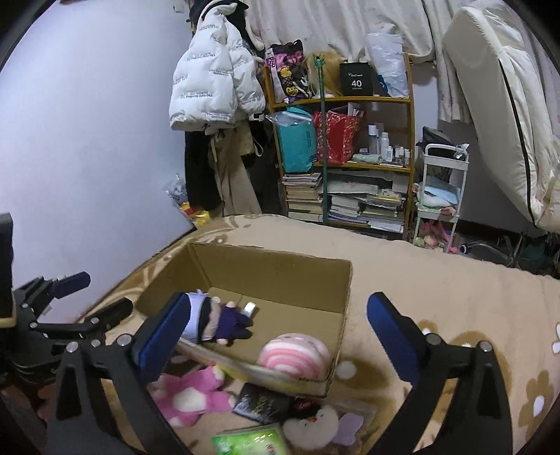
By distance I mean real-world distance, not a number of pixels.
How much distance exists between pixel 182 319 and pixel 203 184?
3.576ft

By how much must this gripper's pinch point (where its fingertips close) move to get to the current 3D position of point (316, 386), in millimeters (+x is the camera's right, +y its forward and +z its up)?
(30, 14, -90)

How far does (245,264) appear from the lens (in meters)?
0.30

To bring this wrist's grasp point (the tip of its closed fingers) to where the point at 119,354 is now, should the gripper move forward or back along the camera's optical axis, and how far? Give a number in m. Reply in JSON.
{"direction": "back", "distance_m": 0.076}

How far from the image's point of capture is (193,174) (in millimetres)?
1041

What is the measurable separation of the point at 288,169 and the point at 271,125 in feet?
1.09

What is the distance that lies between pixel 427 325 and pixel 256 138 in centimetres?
117.2

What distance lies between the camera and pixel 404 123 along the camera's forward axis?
35.23 inches

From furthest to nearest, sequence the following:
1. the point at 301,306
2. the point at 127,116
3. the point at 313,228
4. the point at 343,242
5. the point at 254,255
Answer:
1. the point at 127,116
2. the point at 313,228
3. the point at 343,242
4. the point at 301,306
5. the point at 254,255

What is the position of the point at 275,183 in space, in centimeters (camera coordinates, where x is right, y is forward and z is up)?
(-1.7, 125.0, 28.6)

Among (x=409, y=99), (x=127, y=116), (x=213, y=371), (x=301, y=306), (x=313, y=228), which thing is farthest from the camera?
(x=127, y=116)

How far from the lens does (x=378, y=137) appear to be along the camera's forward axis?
0.89m

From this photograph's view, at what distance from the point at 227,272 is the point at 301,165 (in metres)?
0.82

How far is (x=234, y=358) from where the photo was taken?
25.8 centimetres

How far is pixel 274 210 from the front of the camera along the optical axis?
4.325 ft

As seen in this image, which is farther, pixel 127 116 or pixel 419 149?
pixel 127 116

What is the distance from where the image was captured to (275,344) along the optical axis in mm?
210

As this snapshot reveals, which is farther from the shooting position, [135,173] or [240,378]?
[135,173]

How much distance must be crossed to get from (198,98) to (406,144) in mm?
1024

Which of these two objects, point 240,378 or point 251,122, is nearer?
point 240,378

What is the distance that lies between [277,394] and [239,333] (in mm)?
108

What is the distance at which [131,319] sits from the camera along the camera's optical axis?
335mm

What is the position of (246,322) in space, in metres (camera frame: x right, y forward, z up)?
(-0.046, 0.293, -0.131)

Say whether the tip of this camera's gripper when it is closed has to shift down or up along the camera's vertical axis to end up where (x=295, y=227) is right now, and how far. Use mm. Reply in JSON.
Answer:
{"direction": "up", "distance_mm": 50}

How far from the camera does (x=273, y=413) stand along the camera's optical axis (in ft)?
0.58

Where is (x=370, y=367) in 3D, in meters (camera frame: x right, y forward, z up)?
(0.118, 0.219, -0.173)

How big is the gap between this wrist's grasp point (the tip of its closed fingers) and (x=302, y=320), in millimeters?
194
